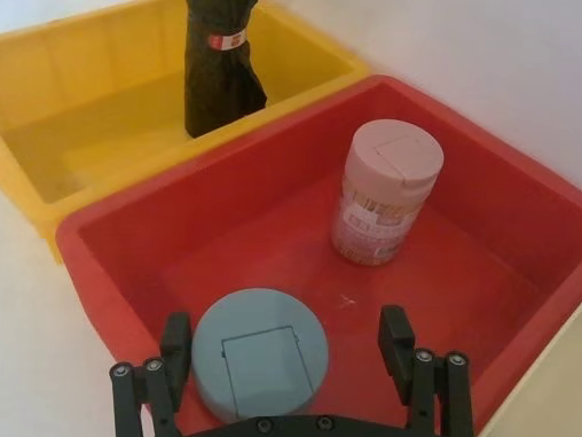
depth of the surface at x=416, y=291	0.285 m
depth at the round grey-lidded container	0.159 m
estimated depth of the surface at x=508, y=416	0.243 m
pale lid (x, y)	x=394, y=151
